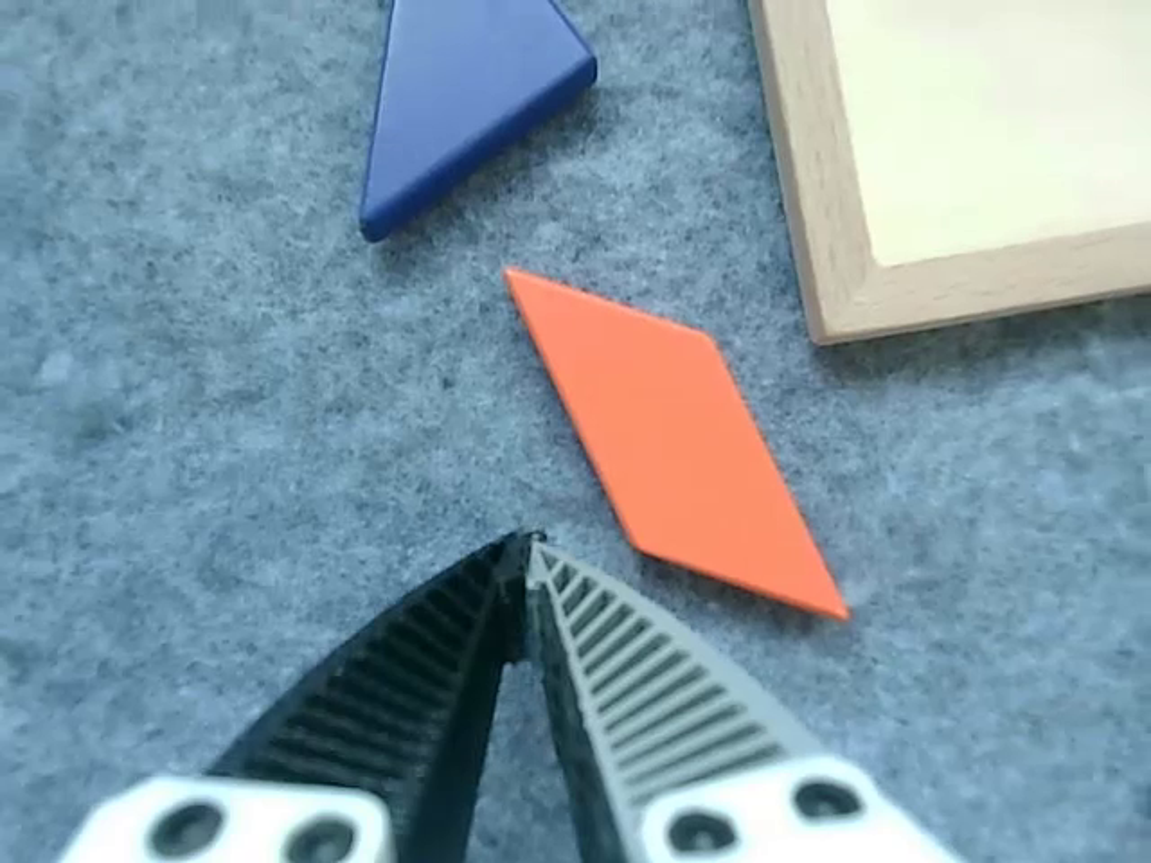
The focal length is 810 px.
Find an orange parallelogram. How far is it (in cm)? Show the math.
Pixel: (675, 443)
Edges: (601, 481), (747, 408)
Span in the image = sqrt((747 - 601)^2 + (481 - 408)^2) = 163 px
Real span ≈ 2.5 cm
Distance = focal length * real span / span in the image = 810 * 2.5 / 163 = 12.4 cm
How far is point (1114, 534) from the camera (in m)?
0.128
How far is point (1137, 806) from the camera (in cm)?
12.7
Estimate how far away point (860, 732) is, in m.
0.129
